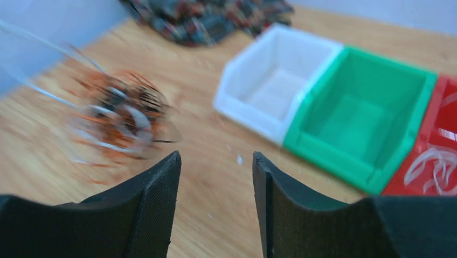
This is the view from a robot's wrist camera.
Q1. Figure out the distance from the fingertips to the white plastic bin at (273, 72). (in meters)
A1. 0.327

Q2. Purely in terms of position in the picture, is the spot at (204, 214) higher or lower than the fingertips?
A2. lower

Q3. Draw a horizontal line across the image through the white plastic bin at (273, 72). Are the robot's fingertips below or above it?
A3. below

